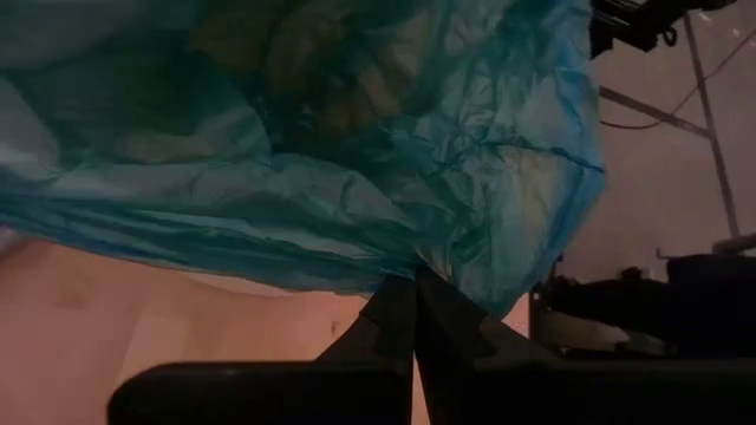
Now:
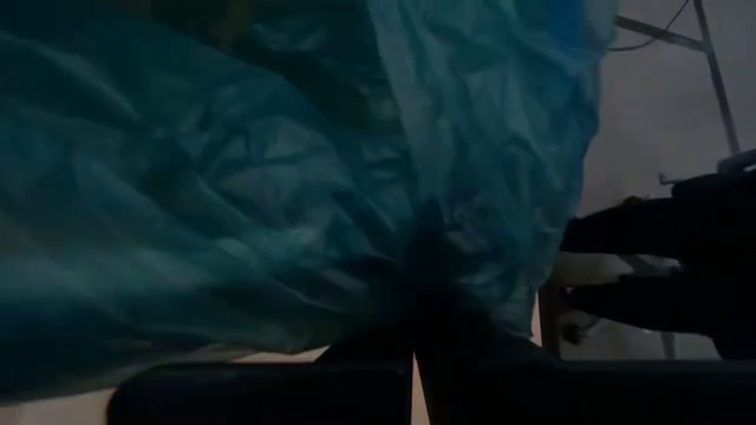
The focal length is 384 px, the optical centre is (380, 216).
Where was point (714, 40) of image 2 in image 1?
[717, 127]
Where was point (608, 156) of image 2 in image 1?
[611, 226]
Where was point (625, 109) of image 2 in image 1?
[630, 183]
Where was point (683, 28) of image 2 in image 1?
[688, 115]
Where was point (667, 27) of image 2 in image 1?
[674, 112]
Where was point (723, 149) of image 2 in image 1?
[723, 232]
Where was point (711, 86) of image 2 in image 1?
[713, 171]
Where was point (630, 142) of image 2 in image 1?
[632, 215]
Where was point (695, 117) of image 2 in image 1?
[696, 198]
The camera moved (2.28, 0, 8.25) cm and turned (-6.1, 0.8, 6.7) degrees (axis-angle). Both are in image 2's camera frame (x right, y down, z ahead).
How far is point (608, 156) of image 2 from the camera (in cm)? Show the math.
Match in image 1: (611, 226)
Lens distortion: small
With the camera's turn undone = (611, 226) rotated by (6.1, -0.8, -6.7) degrees = (602, 159)
Shift in x = 602 - 608 = -6 px, too small to triangulate
Estimated depth ≈ 155.8 cm
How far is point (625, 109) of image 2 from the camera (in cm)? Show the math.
Match in image 1: (630, 183)
Lens distortion: small
With the camera's turn undone = (630, 183) rotated by (6.1, -0.8, -6.7) degrees = (619, 113)
Shift in x = 619 - 625 = -6 px, too small to triangulate
Estimated depth ≈ 167.1 cm
